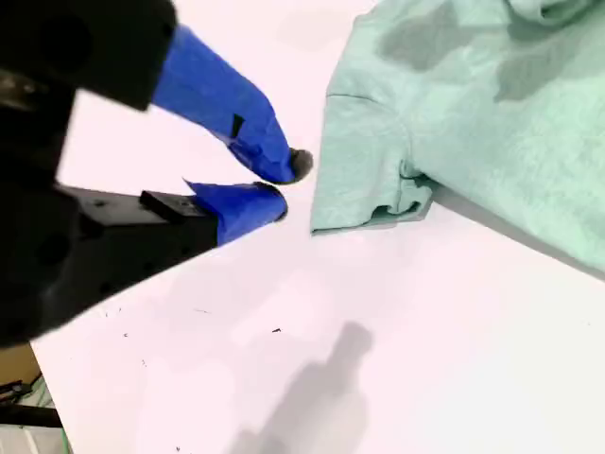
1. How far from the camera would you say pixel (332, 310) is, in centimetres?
16.9
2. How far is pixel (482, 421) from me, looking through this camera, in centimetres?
12.4
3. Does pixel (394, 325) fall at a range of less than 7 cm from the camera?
No
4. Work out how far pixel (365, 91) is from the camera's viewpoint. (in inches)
7.2
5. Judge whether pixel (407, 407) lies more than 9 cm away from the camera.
Yes
